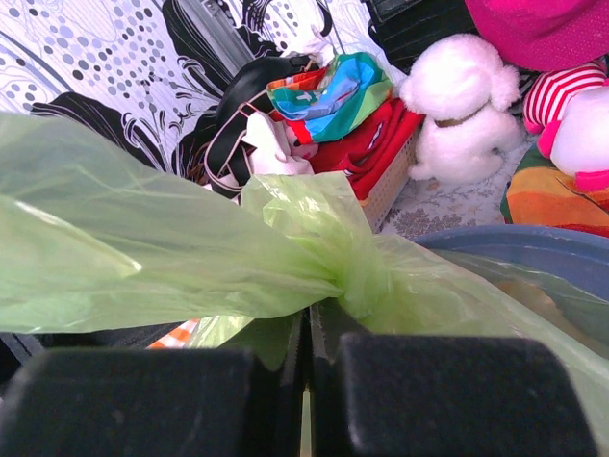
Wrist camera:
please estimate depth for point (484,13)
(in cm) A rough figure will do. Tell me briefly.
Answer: Close to 42cm.
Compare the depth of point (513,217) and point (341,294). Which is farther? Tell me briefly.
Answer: Point (513,217) is the more distant one.
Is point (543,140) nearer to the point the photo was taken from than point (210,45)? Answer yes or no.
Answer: Yes
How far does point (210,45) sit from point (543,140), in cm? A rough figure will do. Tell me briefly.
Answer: approx 63cm
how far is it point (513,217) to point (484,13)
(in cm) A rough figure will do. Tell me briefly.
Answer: I'd say 24cm.
